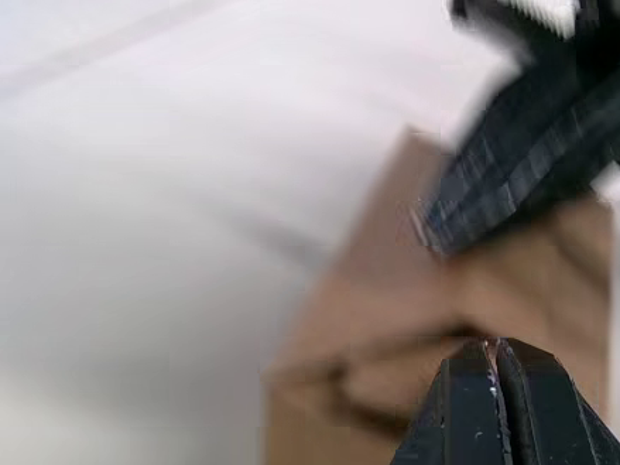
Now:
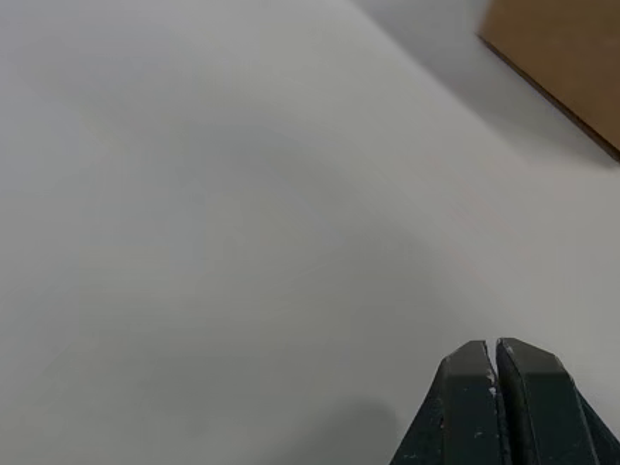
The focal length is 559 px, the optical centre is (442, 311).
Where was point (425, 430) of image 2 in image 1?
on the gripper
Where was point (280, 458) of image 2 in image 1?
out of view
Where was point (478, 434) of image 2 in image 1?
on the gripper
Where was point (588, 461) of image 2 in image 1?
on the gripper
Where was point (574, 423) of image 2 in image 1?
on the gripper
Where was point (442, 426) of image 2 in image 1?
on the gripper
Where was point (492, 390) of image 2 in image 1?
on the gripper
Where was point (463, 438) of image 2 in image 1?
on the gripper
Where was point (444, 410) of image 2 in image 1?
on the gripper
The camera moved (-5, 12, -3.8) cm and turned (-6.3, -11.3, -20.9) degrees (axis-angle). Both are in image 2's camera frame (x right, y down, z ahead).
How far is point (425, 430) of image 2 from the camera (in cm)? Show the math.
Match in image 1: it moves with the camera, so can't triangulate
Depth by eye ≈ 7.1 cm
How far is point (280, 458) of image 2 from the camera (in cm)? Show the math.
Match in image 1: out of view, so can't triangulate
Depth by eye ≈ 9.9 cm
